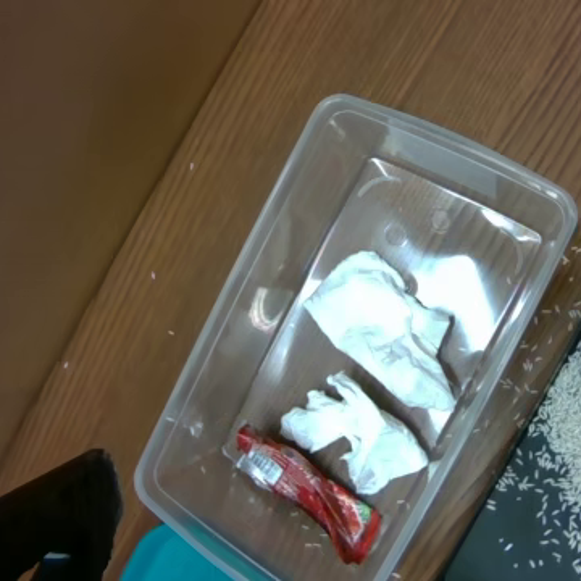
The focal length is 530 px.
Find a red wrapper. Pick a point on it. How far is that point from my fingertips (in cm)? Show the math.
Where the fingertips would meet: at (365, 480), depth: about 9.5 cm
Red wrapper: at (271, 462), depth: about 42.2 cm
Forward = object depth - fingertip depth = 42.2 - 9.5 = 32.7 cm
Right of the fingertips: about -7.6 cm
Down from the fingertips: about 10.6 cm
Distance = sqrt(forward^2 + right^2 + down^2) = sqrt(32.7^2 + (-7.6)^2 + 10.6^2) = 35.2 cm
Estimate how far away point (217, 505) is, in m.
0.458
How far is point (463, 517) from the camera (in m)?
0.402
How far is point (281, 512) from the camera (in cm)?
44.2
